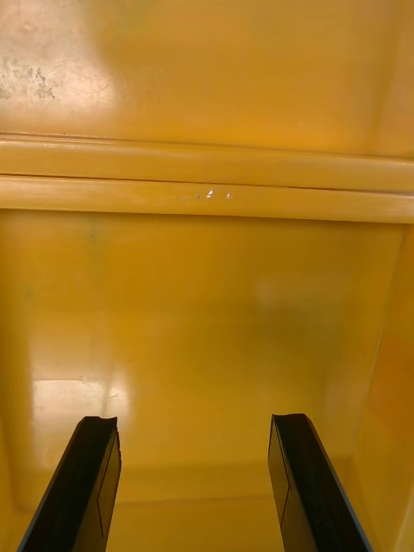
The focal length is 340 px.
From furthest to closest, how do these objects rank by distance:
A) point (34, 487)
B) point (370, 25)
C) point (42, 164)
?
point (34, 487) → point (370, 25) → point (42, 164)

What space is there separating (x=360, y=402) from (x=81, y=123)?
306 mm

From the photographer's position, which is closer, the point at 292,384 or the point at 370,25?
the point at 370,25

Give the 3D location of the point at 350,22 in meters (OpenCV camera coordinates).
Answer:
(0.092, -0.148, 0.203)

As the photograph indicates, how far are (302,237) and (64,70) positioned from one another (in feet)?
0.606

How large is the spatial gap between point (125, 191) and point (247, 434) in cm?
23.4

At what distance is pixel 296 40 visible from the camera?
0.666 feet

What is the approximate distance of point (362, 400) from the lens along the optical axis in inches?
11.41

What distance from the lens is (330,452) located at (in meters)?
0.305

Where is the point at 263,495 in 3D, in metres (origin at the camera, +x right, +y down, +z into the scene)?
(0.060, 0.212, 0.312)

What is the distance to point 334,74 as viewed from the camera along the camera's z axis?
21.1cm

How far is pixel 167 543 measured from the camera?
0.906ft

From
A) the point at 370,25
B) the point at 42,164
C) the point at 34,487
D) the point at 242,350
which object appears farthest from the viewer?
the point at 34,487

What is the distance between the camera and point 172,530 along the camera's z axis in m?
0.286

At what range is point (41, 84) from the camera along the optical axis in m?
0.198

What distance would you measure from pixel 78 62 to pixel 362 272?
0.236m

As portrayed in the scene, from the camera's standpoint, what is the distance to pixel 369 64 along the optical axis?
0.692 ft

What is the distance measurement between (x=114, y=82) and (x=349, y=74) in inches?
5.77

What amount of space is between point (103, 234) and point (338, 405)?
9.44 inches

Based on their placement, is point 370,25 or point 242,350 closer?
point 370,25

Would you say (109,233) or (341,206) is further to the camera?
(109,233)

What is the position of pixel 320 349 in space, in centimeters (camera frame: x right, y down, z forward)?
(9.7, 6.6, 27.1)

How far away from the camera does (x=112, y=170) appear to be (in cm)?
15.5
